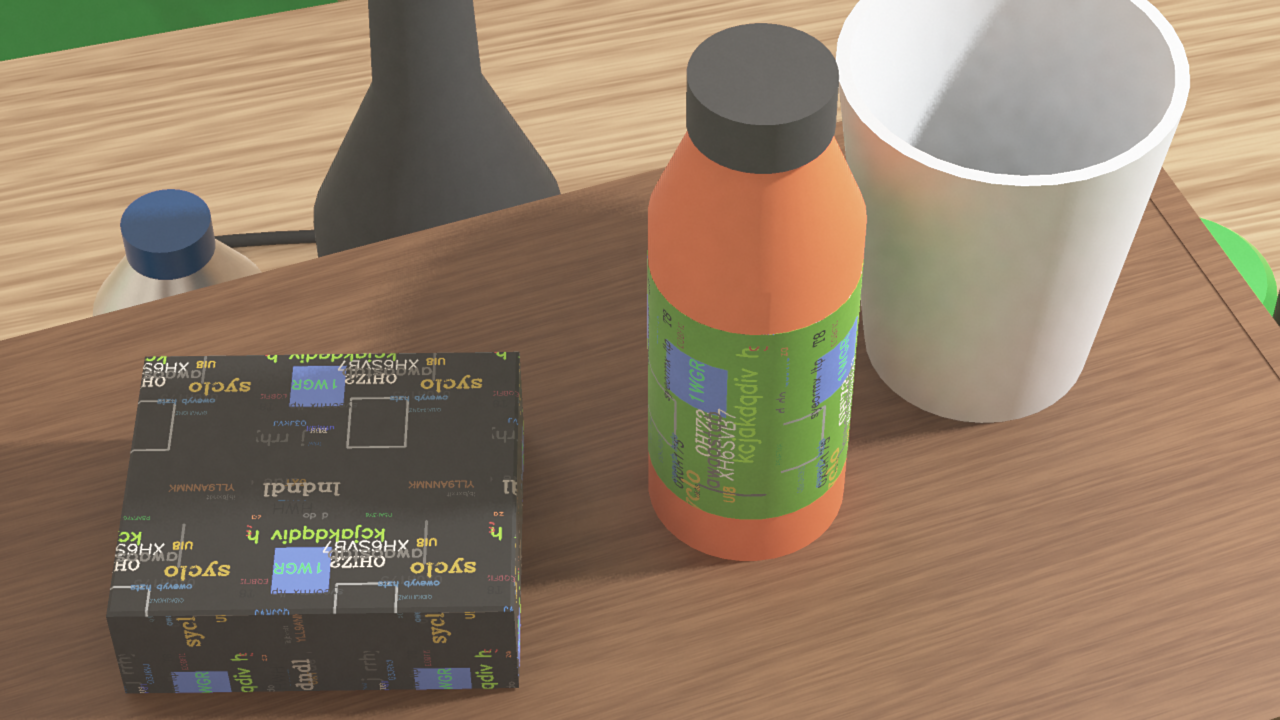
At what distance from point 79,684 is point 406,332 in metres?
0.123

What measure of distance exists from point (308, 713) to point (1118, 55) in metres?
0.233

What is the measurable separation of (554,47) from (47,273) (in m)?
0.239

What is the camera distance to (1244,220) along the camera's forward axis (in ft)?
3.494

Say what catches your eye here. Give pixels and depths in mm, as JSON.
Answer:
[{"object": "cup", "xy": [986, 247], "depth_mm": 569}, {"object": "box", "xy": [322, 524], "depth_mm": 567}]

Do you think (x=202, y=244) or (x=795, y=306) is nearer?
(x=795, y=306)

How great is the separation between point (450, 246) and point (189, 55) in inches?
19.78

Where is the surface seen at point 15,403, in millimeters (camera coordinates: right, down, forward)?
(-149, 10, 630)

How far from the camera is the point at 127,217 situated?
879mm

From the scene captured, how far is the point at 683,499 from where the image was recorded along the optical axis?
0.589 meters

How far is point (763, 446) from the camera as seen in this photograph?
1.861 ft

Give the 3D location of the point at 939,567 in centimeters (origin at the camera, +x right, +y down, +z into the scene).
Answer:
(6.8, 4.7, 59.6)

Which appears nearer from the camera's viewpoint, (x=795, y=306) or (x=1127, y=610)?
(x=795, y=306)

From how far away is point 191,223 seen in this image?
0.877 meters

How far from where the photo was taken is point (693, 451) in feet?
1.885

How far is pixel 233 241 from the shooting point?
1.053 m

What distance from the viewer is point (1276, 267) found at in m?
1.047

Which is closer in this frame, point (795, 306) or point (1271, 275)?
point (795, 306)
